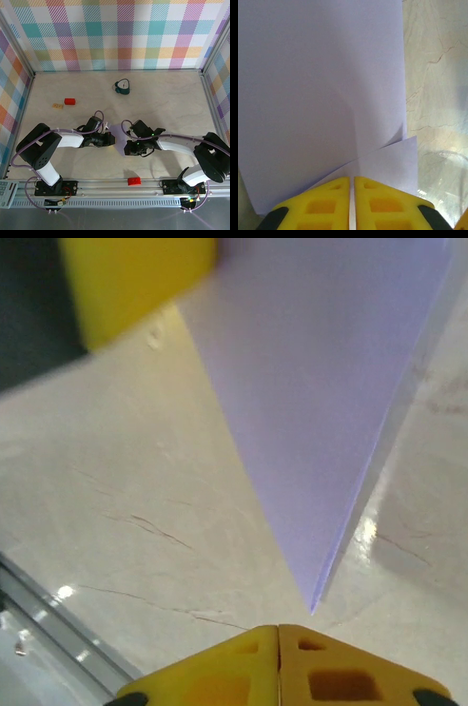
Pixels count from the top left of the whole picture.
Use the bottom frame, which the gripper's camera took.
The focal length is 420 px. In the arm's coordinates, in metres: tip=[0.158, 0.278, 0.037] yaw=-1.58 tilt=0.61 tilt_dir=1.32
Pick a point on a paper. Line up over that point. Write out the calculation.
Paper: at (309, 396)
Going straight down, the gripper lands at: (337, 589)
Error right in the picture ~ -0.007 m
Error up in the picture ~ 0.052 m
Picture right, in the arm's axes = (cos(yaw), sin(yaw)) = (cos(-1.58), sin(-1.58)) = (-0.009, -1.000)
Picture up, in the arm's axes = (-sin(yaw), cos(yaw)) = (1.000, -0.009)
Move = error right * picture right + error up * picture up = -0.007 * (-0.009, -1.000) + 0.052 * (1.000, -0.009) = (0.052, 0.007) m
New position = tip + move = (0.158, 0.278) + (0.052, 0.007) = (0.210, 0.285) m
Distance to move = sqrt(0.052**2 + 0.007**2) = 0.052 m
Lined up already (within 0.02 m)? 0.052 >= 0.02, so no
